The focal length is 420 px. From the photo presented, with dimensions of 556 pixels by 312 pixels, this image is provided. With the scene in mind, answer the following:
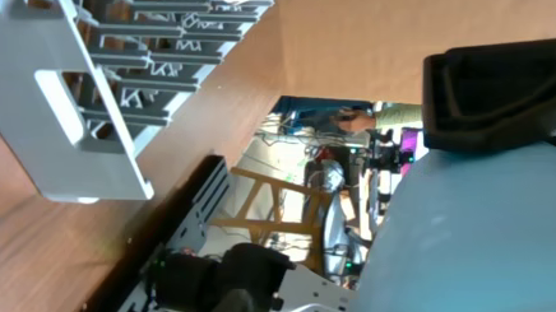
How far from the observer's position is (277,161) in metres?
3.01

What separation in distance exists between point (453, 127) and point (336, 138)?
2.74 metres

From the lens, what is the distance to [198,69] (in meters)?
0.43

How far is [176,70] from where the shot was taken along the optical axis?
1.496ft

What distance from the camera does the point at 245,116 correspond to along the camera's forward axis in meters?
0.73

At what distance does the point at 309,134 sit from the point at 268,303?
257.1cm

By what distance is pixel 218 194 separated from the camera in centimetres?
61.1

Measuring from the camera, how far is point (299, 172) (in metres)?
3.11

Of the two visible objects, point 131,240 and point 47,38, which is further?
point 131,240

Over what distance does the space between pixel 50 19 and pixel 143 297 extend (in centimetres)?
31.7

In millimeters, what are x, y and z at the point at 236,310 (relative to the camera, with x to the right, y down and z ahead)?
(-8, 30, 81)

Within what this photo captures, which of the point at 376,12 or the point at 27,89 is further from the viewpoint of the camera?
the point at 376,12

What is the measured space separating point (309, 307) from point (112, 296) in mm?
203

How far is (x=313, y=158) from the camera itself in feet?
9.95

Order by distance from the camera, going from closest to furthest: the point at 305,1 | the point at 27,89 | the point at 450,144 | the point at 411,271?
the point at 411,271 < the point at 450,144 < the point at 27,89 < the point at 305,1

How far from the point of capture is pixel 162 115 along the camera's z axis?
34.6 cm

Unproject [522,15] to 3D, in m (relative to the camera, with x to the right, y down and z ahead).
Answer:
(0.424, -0.244, 0.686)

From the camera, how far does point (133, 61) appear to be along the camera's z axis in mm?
311

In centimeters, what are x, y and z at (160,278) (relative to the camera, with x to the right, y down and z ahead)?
(-12.8, 13.4, 46.3)

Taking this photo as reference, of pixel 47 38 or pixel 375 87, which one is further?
pixel 375 87

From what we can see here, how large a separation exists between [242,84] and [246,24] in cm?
20.5

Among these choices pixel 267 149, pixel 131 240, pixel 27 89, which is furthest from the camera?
pixel 267 149

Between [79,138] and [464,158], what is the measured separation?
25.9 cm
